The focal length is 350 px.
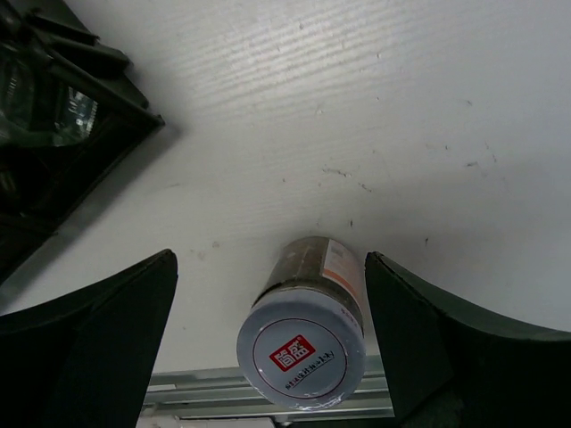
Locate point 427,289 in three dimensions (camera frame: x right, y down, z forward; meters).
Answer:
(0.041, 0.020, 0.100)

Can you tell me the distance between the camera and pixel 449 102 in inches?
8.19

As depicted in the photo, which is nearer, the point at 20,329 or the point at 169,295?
the point at 20,329

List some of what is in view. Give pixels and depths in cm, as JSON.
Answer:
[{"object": "shaker", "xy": [306, 325], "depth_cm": 15.6}]

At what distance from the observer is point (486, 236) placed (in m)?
0.225

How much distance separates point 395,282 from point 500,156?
152 mm

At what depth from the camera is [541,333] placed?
65mm

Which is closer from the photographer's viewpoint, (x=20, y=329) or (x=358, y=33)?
(x=20, y=329)

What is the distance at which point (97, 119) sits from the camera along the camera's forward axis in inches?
7.98

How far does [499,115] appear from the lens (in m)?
0.205

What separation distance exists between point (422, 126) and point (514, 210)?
0.261 ft

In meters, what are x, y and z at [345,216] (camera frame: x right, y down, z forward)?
(0.041, -0.002, 0.238)

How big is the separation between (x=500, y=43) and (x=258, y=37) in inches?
5.56

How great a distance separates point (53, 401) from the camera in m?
0.070

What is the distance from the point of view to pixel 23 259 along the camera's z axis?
0.257 m

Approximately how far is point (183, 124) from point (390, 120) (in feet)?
0.452

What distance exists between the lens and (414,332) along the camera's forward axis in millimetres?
94

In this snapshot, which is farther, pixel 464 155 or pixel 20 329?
pixel 464 155
